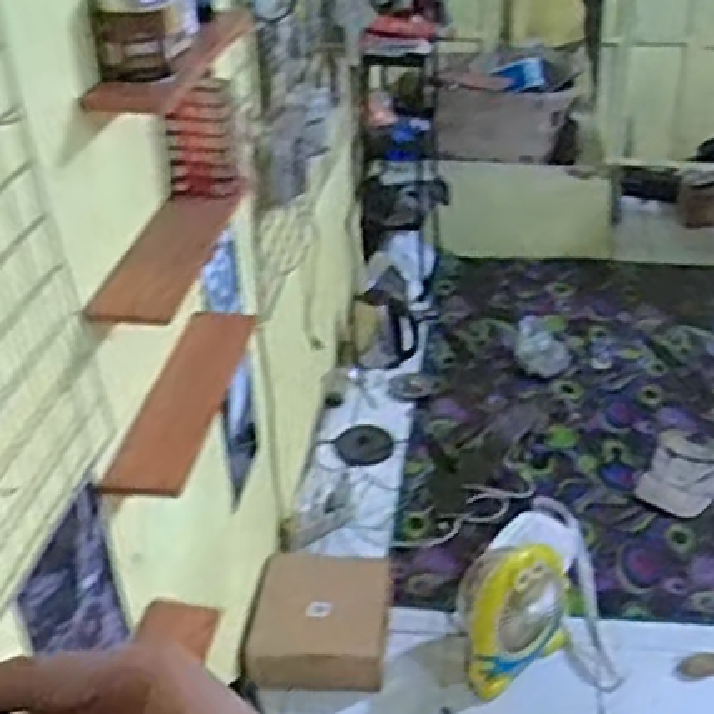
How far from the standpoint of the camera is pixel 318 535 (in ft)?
7.300

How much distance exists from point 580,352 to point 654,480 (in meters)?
0.559

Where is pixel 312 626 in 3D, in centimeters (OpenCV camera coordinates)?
(-8.2, 50.7, 188.3)

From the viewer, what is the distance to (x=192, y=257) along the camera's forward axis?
4.551ft

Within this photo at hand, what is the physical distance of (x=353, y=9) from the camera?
2549 mm

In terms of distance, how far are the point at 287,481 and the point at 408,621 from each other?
1.307ft

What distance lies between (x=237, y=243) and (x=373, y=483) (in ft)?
2.598

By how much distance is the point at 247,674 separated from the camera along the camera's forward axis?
5.907 feet

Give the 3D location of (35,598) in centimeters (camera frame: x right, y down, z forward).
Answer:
(-33.1, 25.0, 105.9)

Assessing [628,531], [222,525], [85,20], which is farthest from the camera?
[628,531]

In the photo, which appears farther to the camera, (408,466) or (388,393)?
(388,393)

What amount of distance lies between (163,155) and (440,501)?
129.2cm

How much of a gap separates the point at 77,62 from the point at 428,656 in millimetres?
1340

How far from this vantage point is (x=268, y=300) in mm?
1946

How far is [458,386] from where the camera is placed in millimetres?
2851

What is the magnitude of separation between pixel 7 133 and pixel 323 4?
1492 millimetres

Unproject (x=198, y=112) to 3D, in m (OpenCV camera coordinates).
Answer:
(-0.212, -0.330, 1.337)

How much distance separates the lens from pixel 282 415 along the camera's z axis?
6.858 ft

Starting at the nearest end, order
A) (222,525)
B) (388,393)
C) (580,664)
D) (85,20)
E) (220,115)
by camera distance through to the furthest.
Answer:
(85,20)
(220,115)
(222,525)
(580,664)
(388,393)

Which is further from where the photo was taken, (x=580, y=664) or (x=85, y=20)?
(x=580, y=664)

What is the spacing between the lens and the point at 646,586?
210.9 centimetres

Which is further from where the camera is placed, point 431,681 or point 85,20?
point 431,681

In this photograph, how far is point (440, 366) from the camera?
2.893 meters
